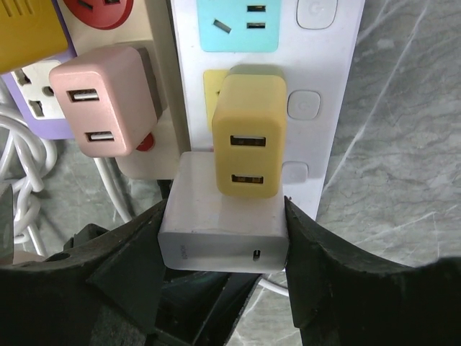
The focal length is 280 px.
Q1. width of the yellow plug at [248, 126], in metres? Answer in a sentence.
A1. In reality, the yellow plug at [248, 126] is 0.027 meters wide.

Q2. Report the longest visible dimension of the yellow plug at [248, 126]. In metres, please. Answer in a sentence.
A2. The maximum extent of the yellow plug at [248, 126] is roughly 0.062 meters.

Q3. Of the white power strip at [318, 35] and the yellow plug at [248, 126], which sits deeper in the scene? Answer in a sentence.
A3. Comparing the yellow plug at [248, 126] and the white power strip at [318, 35], the more distant object is the white power strip.

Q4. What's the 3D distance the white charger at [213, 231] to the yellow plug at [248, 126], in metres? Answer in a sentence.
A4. The actual distance between the white charger at [213, 231] and the yellow plug at [248, 126] is close to 0.045 meters.

